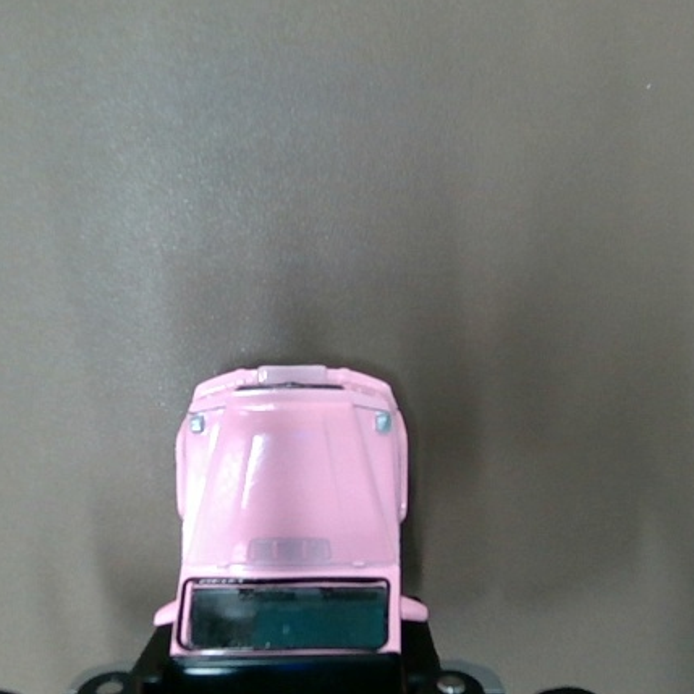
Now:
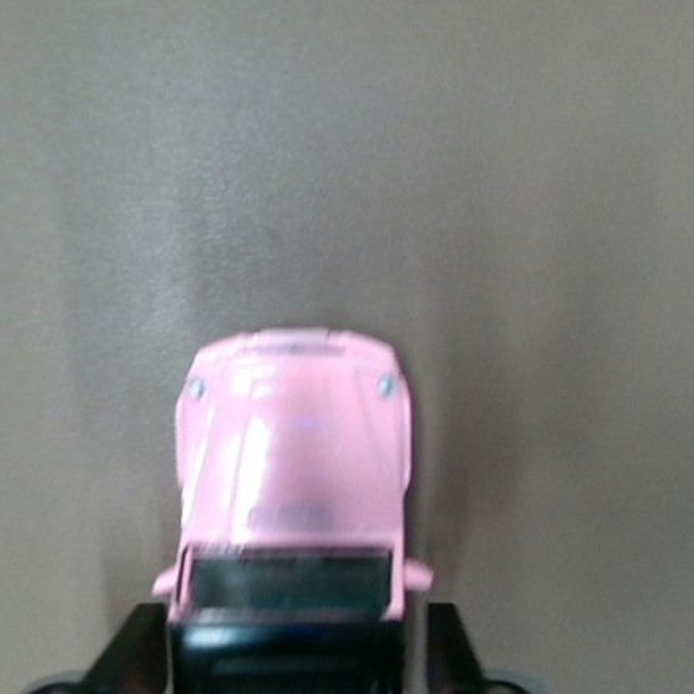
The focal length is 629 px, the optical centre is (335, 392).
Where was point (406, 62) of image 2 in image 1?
out of view
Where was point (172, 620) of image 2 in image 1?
moved
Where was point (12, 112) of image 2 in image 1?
out of view
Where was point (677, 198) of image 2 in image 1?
out of view
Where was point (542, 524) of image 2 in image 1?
out of view
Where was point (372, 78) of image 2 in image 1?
out of view
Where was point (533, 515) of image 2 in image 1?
out of view
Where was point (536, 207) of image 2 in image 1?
out of view
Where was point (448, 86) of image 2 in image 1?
out of view
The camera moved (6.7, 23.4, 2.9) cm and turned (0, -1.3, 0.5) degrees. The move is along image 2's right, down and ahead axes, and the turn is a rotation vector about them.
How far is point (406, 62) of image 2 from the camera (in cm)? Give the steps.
In image 1: out of view, so can't triangulate
Depth ≈ 14.6 cm
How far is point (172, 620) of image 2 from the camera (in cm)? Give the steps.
In image 1: it moved, so can't triangulate
Depth ≈ 13.1 cm
